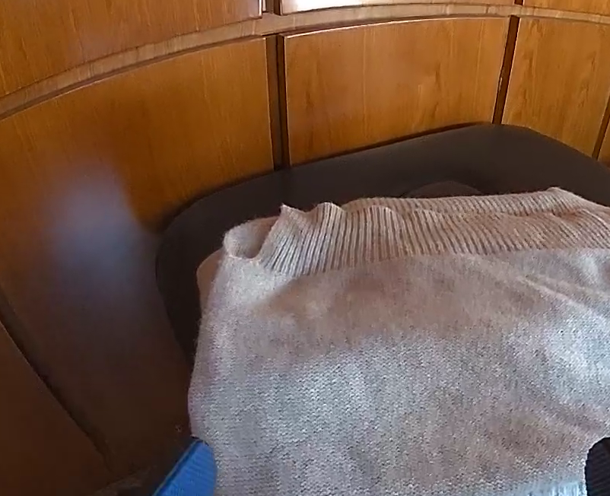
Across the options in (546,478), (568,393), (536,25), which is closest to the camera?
(546,478)

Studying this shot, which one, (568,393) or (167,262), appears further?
(167,262)

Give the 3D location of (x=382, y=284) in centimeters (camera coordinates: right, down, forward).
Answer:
(4.8, 2.2, 28.6)

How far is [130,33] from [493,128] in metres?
0.482

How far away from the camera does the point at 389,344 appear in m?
0.240

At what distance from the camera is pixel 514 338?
9.36 inches

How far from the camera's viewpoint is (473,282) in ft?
0.915

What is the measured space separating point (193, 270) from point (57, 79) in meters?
0.228

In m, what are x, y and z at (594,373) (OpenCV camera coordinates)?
(0.159, 0.068, 0.216)

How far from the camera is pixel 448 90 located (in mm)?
613

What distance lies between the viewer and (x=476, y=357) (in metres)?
0.230

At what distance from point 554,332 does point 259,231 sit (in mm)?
214

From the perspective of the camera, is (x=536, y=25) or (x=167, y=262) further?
(x=536, y=25)

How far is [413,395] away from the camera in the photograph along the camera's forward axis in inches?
8.53

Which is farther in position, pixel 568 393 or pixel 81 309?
pixel 81 309

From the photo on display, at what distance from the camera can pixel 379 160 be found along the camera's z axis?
1.801ft

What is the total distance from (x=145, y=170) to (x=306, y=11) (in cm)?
23.5

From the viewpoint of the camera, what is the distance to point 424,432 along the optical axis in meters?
0.203

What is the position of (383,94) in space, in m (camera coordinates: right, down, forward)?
(0.094, -0.197, 0.570)

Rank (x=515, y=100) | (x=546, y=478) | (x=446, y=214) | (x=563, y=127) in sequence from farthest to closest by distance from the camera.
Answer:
(x=563, y=127) → (x=515, y=100) → (x=446, y=214) → (x=546, y=478)

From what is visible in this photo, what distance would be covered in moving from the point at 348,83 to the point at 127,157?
0.266m

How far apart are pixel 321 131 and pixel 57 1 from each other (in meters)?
0.345

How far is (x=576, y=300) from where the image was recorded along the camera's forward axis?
0.258 metres
